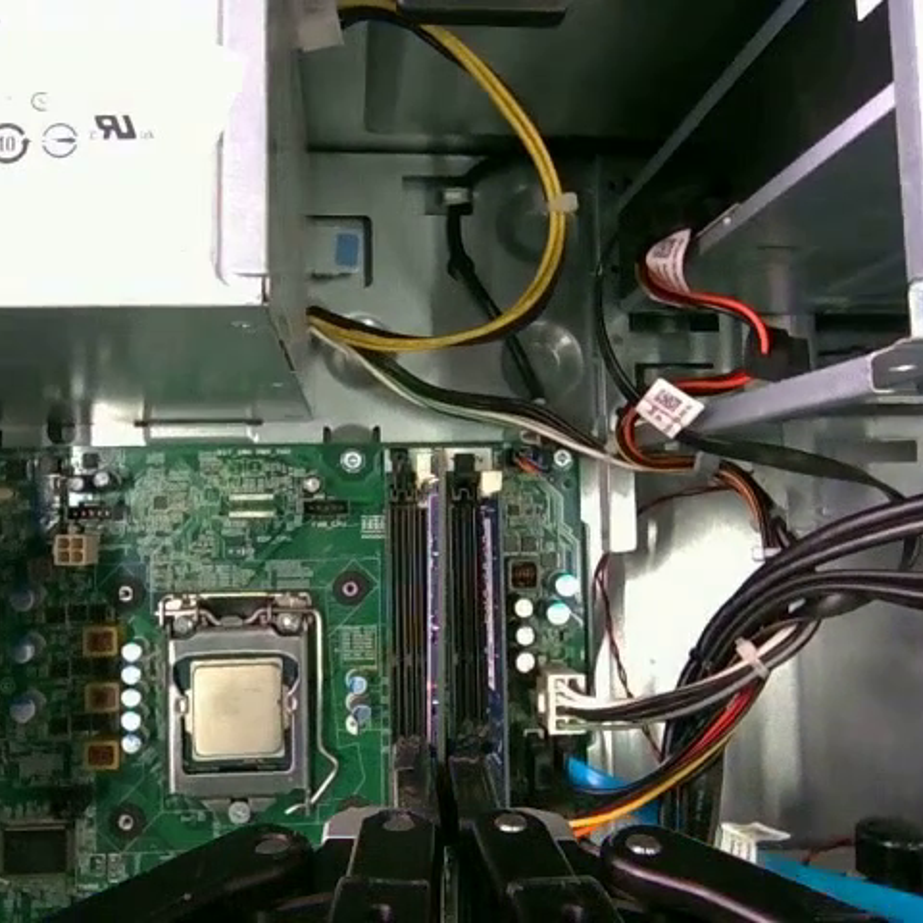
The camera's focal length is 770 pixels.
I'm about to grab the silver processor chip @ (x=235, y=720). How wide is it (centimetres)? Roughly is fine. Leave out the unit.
3
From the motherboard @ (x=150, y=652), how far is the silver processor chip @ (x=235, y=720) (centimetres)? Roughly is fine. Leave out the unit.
4
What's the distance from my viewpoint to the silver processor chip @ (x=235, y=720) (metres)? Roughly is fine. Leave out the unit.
0.25
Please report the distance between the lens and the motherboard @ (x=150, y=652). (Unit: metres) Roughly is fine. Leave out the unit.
0.25
